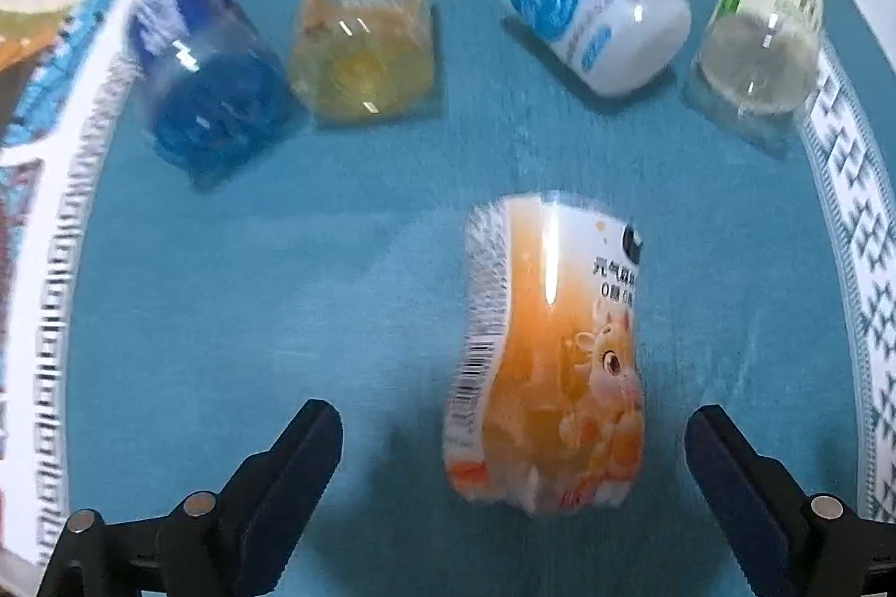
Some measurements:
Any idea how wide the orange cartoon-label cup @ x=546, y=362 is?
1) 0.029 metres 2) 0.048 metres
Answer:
2) 0.048 metres
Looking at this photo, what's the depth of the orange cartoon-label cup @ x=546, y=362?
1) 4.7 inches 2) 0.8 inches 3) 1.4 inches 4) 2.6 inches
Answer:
1) 4.7 inches
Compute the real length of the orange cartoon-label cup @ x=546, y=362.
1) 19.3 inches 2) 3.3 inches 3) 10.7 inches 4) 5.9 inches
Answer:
2) 3.3 inches
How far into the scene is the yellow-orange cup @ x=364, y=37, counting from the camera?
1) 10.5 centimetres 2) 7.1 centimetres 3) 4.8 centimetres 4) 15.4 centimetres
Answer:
4) 15.4 centimetres
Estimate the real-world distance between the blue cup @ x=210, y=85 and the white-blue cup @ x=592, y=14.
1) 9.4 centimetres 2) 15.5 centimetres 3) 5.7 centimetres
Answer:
2) 15.5 centimetres
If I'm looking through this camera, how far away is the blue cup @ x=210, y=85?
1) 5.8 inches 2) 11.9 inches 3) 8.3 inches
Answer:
1) 5.8 inches
